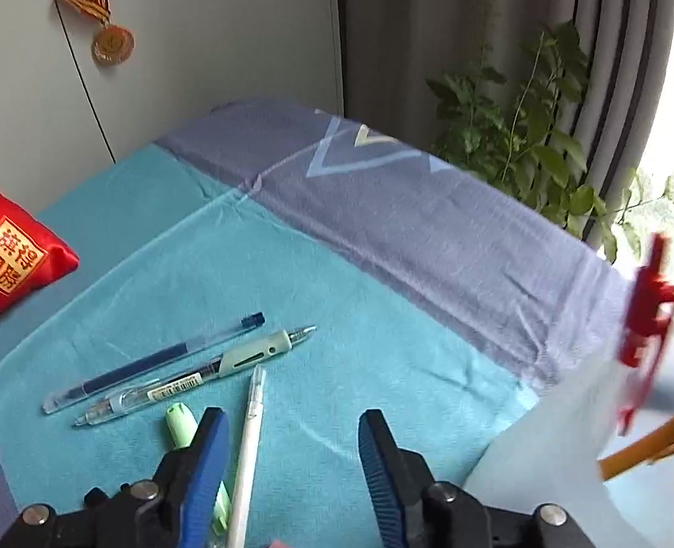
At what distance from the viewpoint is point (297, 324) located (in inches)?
8.03

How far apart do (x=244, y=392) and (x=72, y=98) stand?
52.4 cm

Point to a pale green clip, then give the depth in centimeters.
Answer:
[255,352], 18.3 centimeters

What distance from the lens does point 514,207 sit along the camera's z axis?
277 millimetres

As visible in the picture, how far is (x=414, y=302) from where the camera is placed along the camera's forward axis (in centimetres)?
21.4

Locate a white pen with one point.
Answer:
[238,513]

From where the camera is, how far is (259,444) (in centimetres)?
15.8

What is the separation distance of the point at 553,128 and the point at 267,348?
681 mm

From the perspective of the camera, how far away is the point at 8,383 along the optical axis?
17.0 cm

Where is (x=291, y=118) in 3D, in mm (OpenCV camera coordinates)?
(-45, -169, 381)

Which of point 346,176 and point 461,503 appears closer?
point 461,503

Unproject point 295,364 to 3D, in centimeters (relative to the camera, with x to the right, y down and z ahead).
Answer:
(-2.1, 4.6, 18.7)

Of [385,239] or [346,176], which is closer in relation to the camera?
[385,239]

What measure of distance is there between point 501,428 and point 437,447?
0.115 feet

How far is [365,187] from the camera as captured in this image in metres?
0.291

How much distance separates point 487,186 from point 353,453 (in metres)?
0.238

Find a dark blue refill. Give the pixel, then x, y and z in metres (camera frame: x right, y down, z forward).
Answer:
(155,365), at (-0.098, 0.048, 0.183)

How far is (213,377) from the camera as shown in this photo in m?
0.179

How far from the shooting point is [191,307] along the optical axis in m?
0.212

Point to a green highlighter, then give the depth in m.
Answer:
(183, 427), 0.152 m
